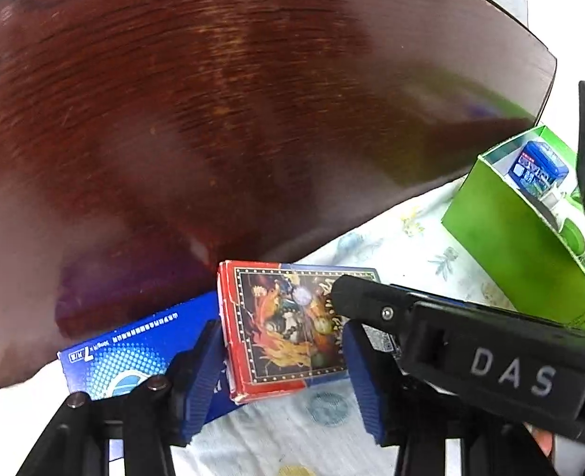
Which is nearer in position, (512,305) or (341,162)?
(341,162)

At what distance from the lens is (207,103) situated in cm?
8.1

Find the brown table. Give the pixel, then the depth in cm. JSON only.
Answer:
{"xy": [194, 135], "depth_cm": 8.7}

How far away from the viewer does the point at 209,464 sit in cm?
10.1

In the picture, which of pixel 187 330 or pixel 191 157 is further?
pixel 187 330

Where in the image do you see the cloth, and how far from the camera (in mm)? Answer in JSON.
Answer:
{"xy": [288, 446], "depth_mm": 111}

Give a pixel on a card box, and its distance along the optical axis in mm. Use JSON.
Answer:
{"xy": [288, 328], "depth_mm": 112}

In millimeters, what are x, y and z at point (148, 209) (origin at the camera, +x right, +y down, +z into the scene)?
(-52, -11, 95)

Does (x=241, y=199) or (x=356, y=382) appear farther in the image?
(x=241, y=199)

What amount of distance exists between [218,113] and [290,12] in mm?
42

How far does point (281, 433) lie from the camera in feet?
0.38

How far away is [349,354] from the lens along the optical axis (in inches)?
3.90

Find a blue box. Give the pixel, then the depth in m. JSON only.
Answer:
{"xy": [133, 361], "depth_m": 0.104}

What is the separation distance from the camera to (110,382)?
3.78 inches

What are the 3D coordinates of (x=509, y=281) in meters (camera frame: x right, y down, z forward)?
(0.164, 0.029, 0.170)

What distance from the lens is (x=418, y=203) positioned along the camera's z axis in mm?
203

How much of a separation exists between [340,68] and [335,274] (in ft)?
0.30

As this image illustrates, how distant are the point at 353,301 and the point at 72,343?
0.468ft

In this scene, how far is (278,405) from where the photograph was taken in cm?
12.3

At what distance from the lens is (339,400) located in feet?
0.41

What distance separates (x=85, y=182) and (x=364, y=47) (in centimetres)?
11.3
